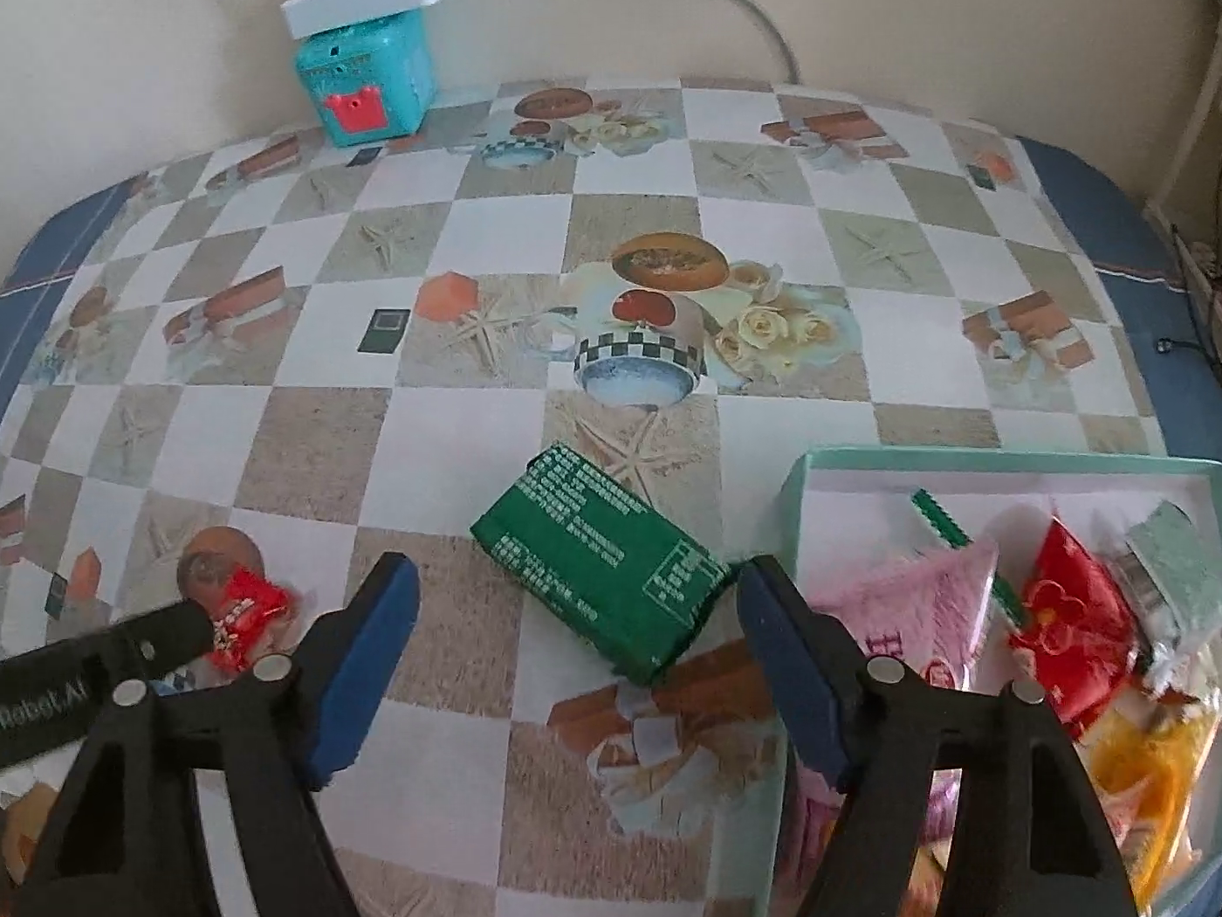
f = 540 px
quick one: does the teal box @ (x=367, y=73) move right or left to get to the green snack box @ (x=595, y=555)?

right

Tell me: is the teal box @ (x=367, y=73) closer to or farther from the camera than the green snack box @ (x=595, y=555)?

farther

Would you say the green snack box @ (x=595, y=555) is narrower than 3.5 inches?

yes

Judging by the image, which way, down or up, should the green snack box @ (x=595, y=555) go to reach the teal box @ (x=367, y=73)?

up

